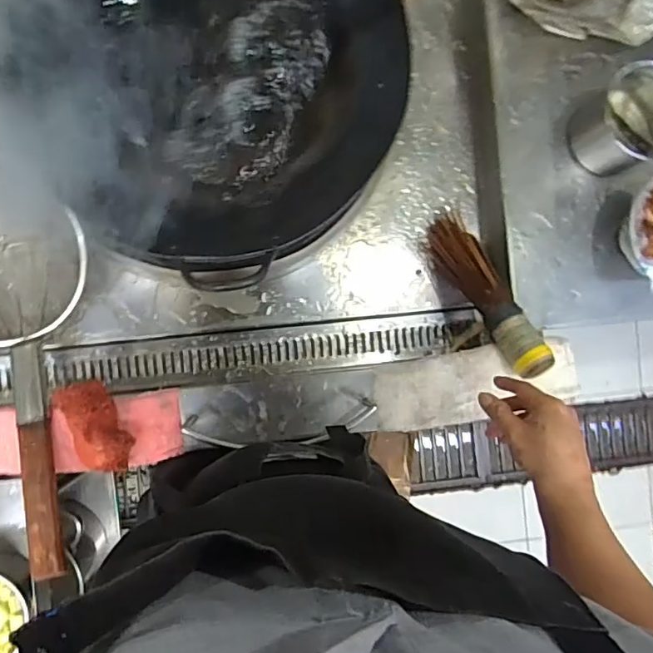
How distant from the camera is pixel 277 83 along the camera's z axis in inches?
26.23

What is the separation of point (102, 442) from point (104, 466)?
28 mm

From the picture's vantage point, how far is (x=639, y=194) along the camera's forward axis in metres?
0.742

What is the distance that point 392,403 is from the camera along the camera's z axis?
0.698 metres

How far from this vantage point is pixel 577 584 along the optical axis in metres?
0.492

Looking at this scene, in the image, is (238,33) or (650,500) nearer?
(238,33)

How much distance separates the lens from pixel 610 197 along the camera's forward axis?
0.821 m

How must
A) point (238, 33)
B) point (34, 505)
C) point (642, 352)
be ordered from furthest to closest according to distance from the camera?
point (642, 352), point (238, 33), point (34, 505)

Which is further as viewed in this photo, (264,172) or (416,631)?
(264,172)

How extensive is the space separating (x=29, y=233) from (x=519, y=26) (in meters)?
0.729

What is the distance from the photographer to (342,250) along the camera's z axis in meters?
0.796

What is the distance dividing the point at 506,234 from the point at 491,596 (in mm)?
621

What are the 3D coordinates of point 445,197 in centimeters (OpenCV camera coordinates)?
(17.1, -18.6, 81.2)

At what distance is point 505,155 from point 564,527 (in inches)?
20.14

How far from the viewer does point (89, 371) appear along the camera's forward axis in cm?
72.7

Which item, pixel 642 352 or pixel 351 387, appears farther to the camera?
pixel 642 352

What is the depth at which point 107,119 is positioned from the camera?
634 mm

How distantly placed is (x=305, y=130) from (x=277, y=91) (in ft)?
0.189

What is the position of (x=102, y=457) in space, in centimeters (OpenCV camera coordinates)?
(-26.4, 15.4, 60.6)

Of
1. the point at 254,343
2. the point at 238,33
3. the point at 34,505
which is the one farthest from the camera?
the point at 254,343

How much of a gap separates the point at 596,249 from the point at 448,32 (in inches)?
15.14

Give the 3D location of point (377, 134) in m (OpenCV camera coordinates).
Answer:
(0.055, -0.216, 0.630)

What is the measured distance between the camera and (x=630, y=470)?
5.693ft
